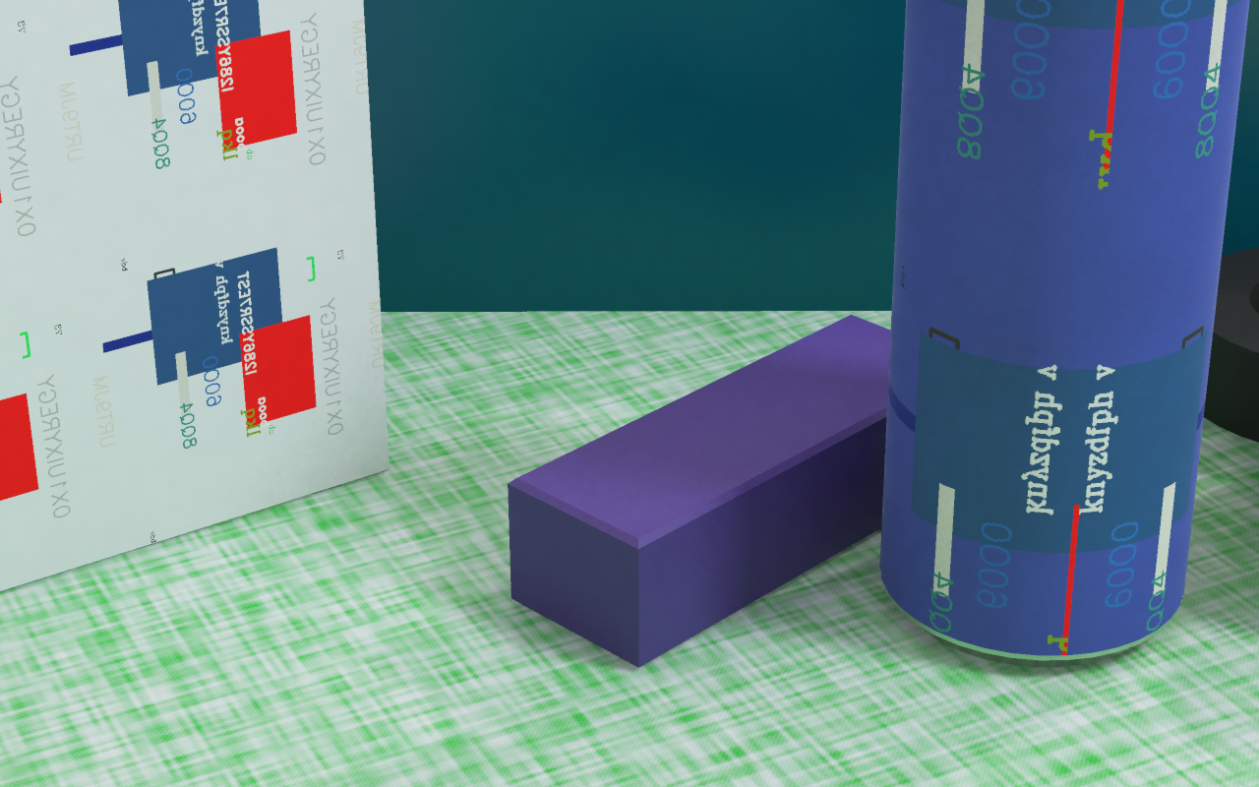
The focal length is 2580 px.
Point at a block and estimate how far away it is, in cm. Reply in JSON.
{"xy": [708, 497], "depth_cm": 43.8}
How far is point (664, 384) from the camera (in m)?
0.531
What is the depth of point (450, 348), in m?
0.546
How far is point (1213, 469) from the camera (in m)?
0.498
